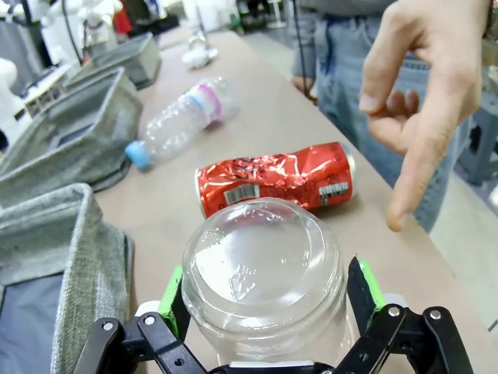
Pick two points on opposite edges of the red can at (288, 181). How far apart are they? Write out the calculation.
Real size ≈ 12.3 cm
Endpoints: (199, 196), (355, 170)
Apparent size = √((355 - 199)² + (196 - 170)²) = 158 px
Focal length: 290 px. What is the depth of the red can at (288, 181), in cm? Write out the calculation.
Distance = focal length × real size / apparent size = 290 × 12.3 / 158 = 22.6 cm
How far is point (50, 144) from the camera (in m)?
0.496
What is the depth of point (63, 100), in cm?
49.1
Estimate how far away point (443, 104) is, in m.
0.116
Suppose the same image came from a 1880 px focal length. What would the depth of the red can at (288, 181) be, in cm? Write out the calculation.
Distance = focal length × real size / apparent size = 1880 × 12.3 / 158 = 146.4 cm
